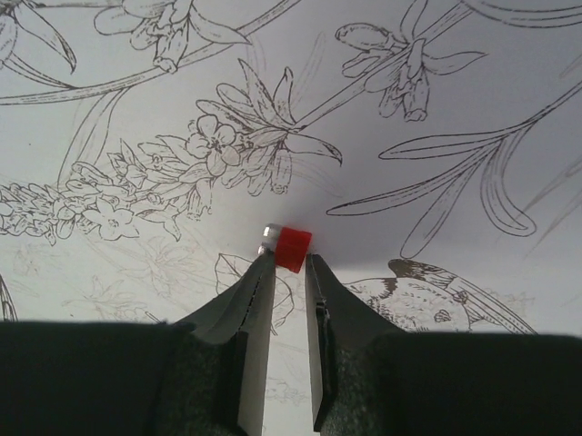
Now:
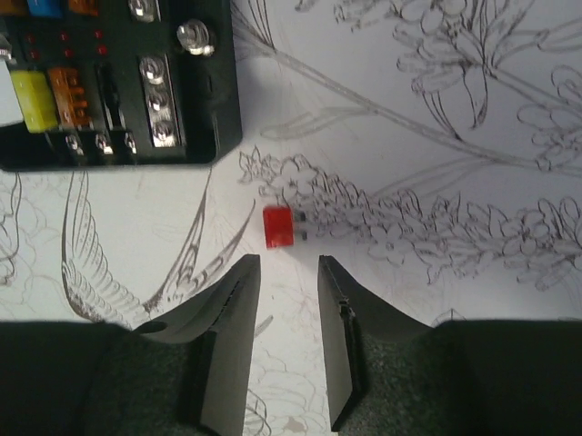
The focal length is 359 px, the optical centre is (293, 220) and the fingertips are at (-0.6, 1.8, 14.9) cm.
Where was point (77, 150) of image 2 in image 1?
out of view
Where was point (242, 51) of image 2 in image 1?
out of view
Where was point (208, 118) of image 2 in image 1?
out of view
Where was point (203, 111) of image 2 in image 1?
out of view
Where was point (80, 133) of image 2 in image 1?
out of view
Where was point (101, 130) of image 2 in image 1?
out of view
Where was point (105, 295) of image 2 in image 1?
out of view
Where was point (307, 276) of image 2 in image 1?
[80, 283]
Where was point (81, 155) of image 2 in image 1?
out of view
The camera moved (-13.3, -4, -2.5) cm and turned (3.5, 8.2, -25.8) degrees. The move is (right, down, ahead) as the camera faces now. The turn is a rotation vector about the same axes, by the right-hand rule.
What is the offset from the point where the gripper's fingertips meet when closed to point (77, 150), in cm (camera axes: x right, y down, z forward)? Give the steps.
Same point in image 1: out of view, so can't triangulate
Depth by eye ~ 13.9 cm
Right of the camera = (x - centre x) * depth / focal length = (77 - 293) * 13.9 / 359 = -8.4 cm
Down from the camera = (y - centre y) * depth / focal length = (150 - 220) * 13.9 / 359 = -2.7 cm
From the fingertips = (right, down, depth) - fingertips = (-8.4, -2.7, 13.9) - (-0.6, 1.8, 14.9) = (-7.8, -4.5, -1.0) cm
Between the fingers? no
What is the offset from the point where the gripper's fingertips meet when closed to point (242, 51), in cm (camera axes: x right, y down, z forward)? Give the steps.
Same point in image 1: out of view, so can't triangulate
Depth by eye ~ 13.8 cm
Right of the camera = (x - centre x) * depth / focal length = (242 - 293) * 13.8 / 359 = -2.0 cm
Down from the camera = (y - centre y) * depth / focal length = (51 - 220) * 13.8 / 359 = -6.5 cm
From the fingertips = (right, down, depth) - fingertips = (-2.0, -6.5, 13.8) - (-0.6, 1.8, 14.9) = (-1.4, -8.3, -1.1) cm
Between the fingers? no
